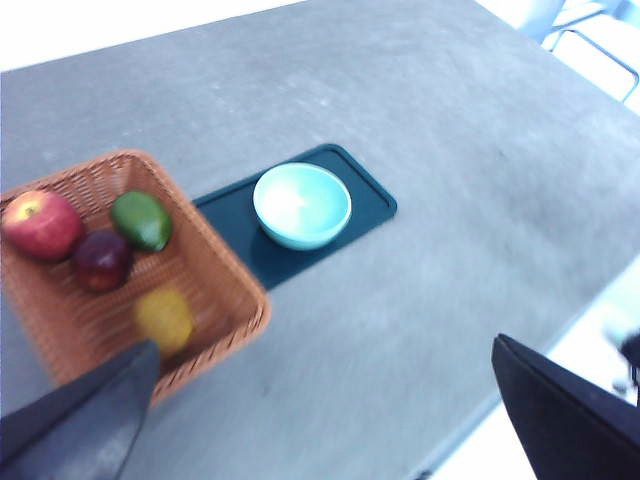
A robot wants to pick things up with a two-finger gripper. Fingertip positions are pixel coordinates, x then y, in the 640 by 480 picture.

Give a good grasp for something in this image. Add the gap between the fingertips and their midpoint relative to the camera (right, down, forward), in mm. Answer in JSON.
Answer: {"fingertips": [[271, 259], [283, 225]], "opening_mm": 55, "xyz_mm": [-62, 1, 561]}

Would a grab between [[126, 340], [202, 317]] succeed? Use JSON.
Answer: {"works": true}

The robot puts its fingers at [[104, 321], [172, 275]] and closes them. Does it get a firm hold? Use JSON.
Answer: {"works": false, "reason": "slips"}

